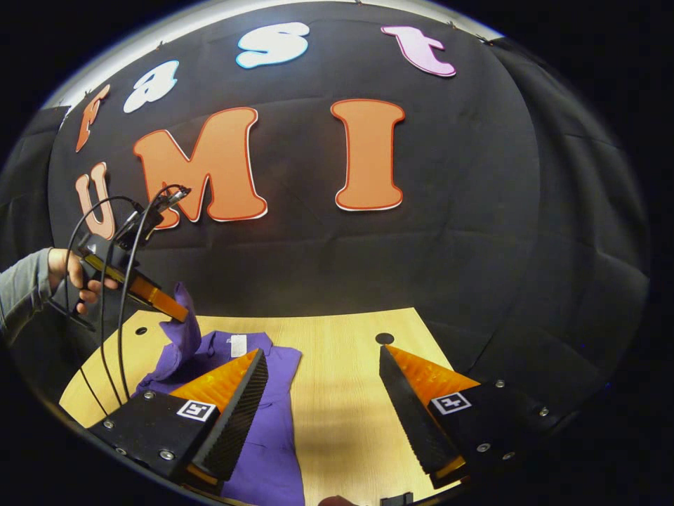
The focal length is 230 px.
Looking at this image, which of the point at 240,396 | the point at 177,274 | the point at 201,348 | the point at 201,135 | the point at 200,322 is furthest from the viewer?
the point at 200,322

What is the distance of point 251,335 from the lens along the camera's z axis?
1.914 feet

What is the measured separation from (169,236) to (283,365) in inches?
19.03

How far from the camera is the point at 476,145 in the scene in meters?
0.434

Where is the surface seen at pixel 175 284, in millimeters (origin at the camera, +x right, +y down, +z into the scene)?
(-510, 111, 581)

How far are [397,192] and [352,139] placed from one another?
6.60 inches

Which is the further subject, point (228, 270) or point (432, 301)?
point (432, 301)

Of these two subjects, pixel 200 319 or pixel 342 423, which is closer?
pixel 342 423

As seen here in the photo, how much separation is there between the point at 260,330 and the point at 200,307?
0.245 metres

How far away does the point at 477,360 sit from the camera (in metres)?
0.772

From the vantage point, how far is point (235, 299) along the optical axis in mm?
636

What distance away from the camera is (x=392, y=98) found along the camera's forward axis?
1.221 feet

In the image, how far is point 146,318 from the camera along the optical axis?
0.614 metres

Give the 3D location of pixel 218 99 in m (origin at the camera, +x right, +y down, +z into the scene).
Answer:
(-0.243, -0.387, 0.330)

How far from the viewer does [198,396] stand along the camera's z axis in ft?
0.236

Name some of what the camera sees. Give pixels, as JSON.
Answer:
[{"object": "garment", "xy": [264, 429]}, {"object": "sleeve", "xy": [185, 334]}]

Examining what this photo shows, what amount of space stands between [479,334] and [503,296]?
0.627ft

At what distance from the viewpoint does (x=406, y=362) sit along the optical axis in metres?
0.116
